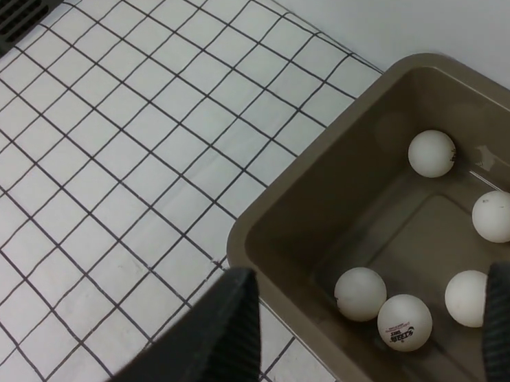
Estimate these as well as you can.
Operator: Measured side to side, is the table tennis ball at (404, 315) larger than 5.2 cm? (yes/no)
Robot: no
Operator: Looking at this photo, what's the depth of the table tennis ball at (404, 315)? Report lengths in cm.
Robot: 44.5 cm
